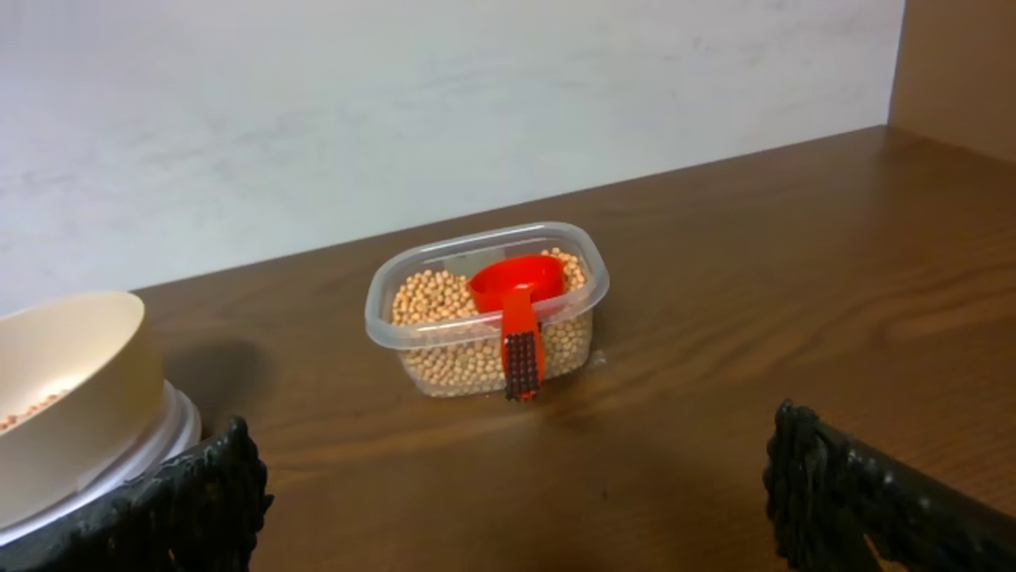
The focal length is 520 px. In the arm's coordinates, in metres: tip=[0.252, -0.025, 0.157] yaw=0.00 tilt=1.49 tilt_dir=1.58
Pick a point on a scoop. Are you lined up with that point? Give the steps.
Scoop: pixel (519, 280)
Where the gripper would land if it went straight down: below the picture
Offset right in the picture ~ -0.008 m
Offset up in the picture ~ 0.253 m
Picture right, in the arm's axes = (cos(yaw), sin(yaw)) = (cos(0.00), sin(0.00)) = (1.000, 0.000)
Picture up, in the arm's axes = (-sin(yaw), cos(yaw)) = (0.000, 1.000)
Move = offset right * picture right + offset up * picture up = -0.008 * (1.000, 0.000) + 0.253 * (0.000, 1.000) = (-0.008, 0.253) m
Goal = tip + move = (0.252, -0.025) + (-0.008, 0.253) = (0.244, 0.228) m
Length of the move = sqrt((-0.008)**2 + 0.253**2) = 0.253 m
Lined up (within 0.02 m)? 0.253 >= 0.02, so no
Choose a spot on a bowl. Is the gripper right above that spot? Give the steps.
Bowl: pixel (80, 355)
Where the gripper would land if it went straight down: below the picture
Offset right in the picture ~ -0.324 m
Offset up in the picture ~ 0.225 m
Picture right, in the arm's axes = (cos(yaw), sin(yaw)) = (cos(0.00), sin(0.00)) = (1.000, 0.000)
Picture up, in the arm's axes = (-sin(yaw), cos(yaw)) = (0.000, 1.000)
Move = offset right * picture right + offset up * picture up = -0.324 * (1.000, 0.000) + 0.225 * (0.000, 1.000) = (-0.324, 0.225) m
Goal = tip + move = (0.252, -0.025) + (-0.324, 0.225) = (-0.072, 0.200) m
Length of the move = sqrt((-0.324)**2 + 0.225**2) = 0.394 m
Lined up (within 0.02 m)? 0.394 >= 0.02, so no
